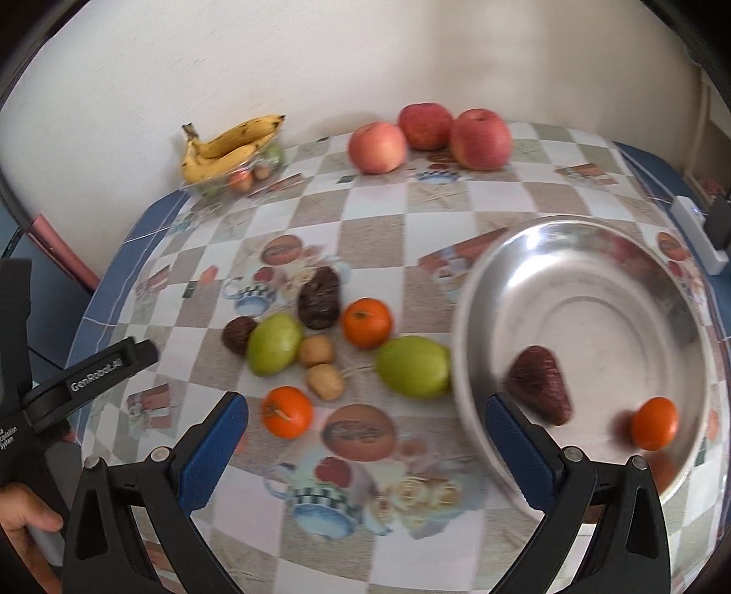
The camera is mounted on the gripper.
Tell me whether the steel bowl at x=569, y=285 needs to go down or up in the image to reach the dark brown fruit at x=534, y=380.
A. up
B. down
B
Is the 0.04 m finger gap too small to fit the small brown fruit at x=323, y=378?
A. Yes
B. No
B
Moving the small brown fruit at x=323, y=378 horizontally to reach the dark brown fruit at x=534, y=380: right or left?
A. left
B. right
B
